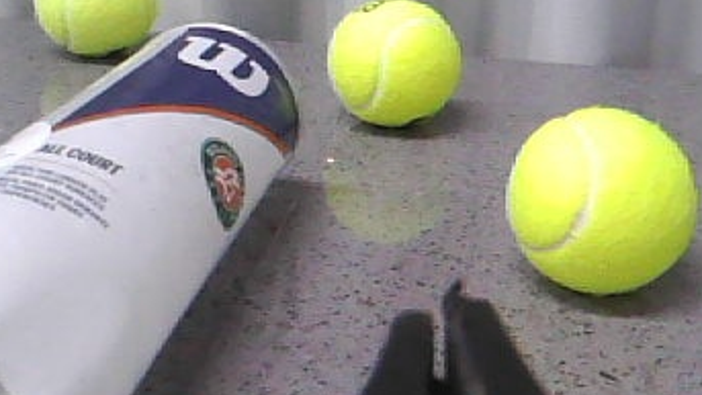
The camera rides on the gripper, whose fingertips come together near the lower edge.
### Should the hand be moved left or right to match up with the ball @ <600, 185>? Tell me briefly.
The ball @ <600, 185> lies to the gripper's right.

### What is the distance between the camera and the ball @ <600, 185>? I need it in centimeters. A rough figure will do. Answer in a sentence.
The distance between the lens and the ball @ <600, 185> is 34 cm.

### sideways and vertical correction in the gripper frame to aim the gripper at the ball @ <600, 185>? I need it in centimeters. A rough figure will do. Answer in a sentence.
It's 5 cm to the right and 7 cm down in the gripper's frame.

